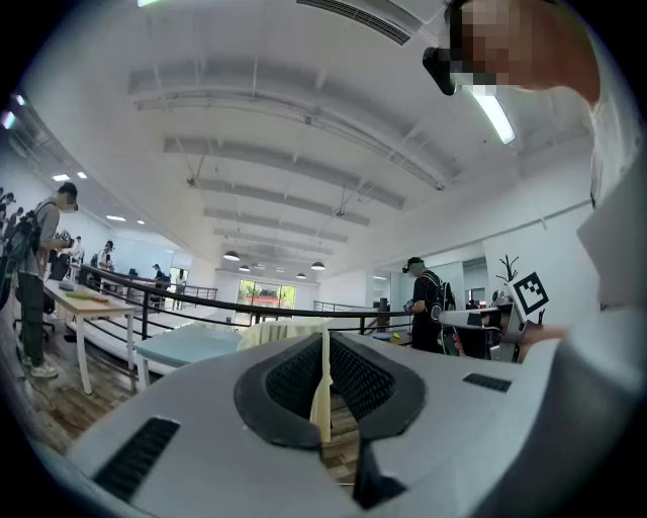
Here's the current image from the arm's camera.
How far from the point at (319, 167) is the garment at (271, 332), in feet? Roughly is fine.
Looks like 11 ft.
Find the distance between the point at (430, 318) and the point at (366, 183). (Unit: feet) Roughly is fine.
Around 10 ft, point to point.
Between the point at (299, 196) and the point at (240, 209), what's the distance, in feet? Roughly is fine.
They're about 8 ft apart.
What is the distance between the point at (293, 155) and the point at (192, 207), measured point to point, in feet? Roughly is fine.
Approximately 12 ft.
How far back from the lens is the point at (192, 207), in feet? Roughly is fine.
Maybe 12 ft.
